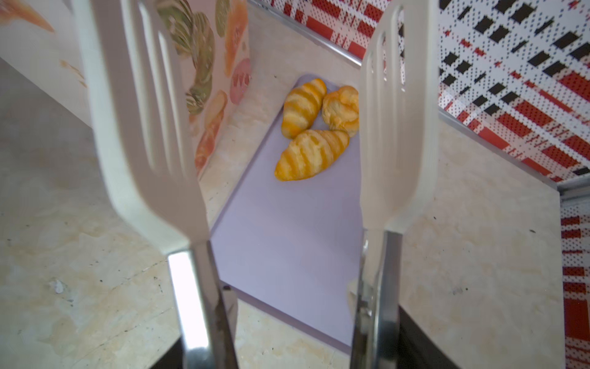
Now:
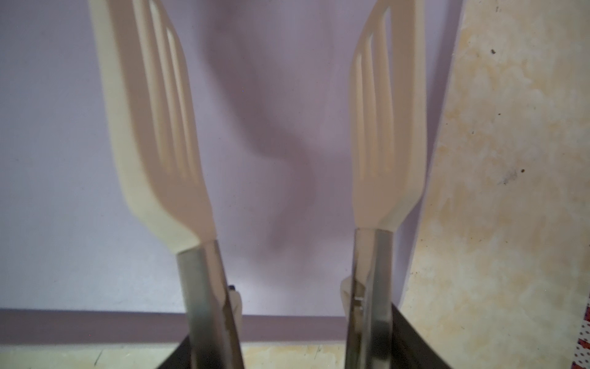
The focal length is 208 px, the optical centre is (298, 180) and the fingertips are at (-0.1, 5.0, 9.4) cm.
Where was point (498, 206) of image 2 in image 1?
[450, 309]
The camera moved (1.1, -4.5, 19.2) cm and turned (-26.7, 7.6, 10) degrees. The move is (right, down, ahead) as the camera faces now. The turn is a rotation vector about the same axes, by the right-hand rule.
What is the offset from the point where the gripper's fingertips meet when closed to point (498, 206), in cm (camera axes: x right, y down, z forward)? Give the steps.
Match in image 1: (450, 309)
Lens distortion: small
With the camera's turn undone = (450, 309) rotated by (26.7, -7.6, -10) degrees = (405, 174)
Disparity in x = 405 - 498 = -93 px
Pixels from centre = 405 - 298 = 107 px
Depth = (focal length · move right - pixels from centre · move ahead) / disparity = (208 · 1.1 - 107 · 19.2) / (-93) = (228.8 - 2054.4) / (-93) = -1825.6 / (-93) = 19.6 cm
Right of the camera = (x - centre x) · depth / focal length = (498 - 298) · 19.6 / 208 = 18.8 cm
Down from the camera = (y - centre y) · depth / focal length = (206 - 180) · 19.6 / 208 = 2.5 cm
From the fingertips = (right, down, depth) - fingertips = (18.8, 2.5, 19.6) - (-0.1, 5.0, 9.4) = (18.9, -2.5, 10.2) cm
If I closed now, would that point be between the fingertips? no
